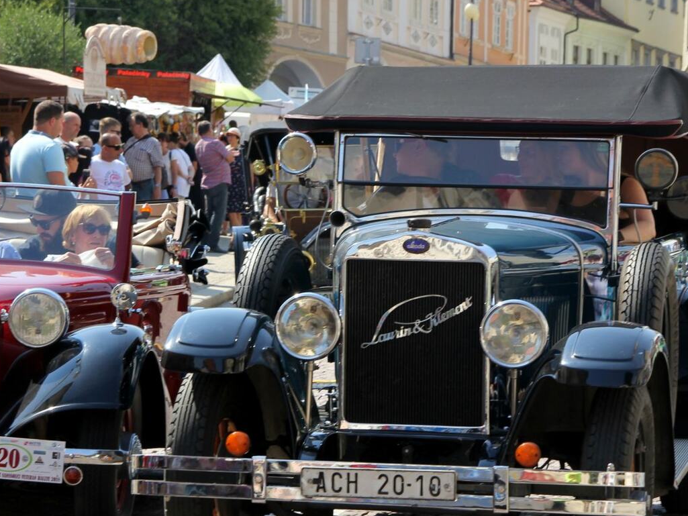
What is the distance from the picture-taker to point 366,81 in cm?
809

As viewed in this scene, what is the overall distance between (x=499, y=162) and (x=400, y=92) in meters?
0.73

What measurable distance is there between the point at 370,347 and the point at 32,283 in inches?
74.8

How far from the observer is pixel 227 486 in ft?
18.5

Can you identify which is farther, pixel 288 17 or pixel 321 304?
pixel 288 17

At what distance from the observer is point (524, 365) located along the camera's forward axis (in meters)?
5.89

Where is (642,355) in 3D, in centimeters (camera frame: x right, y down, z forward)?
(100, 33, 576)

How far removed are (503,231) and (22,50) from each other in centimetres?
2785

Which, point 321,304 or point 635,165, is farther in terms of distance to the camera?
point 635,165

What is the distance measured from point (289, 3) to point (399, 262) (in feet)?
163

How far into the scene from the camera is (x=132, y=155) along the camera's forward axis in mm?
20379

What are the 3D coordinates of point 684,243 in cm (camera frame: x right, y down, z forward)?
(177, -7, 895)

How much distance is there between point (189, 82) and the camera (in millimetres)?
28110

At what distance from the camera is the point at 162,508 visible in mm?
7830

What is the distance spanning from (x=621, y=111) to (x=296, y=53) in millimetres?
48578

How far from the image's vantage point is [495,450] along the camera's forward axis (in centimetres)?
602

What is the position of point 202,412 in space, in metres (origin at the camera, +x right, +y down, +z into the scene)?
(-0.49, 0.53, 5.87)

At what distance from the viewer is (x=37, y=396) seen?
665cm

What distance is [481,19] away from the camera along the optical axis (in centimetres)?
7099

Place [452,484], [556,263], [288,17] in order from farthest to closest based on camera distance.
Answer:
[288,17]
[556,263]
[452,484]

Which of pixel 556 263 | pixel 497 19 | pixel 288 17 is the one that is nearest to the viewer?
pixel 556 263

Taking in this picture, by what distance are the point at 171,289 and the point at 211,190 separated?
49.6 feet

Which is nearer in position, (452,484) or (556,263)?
(452,484)
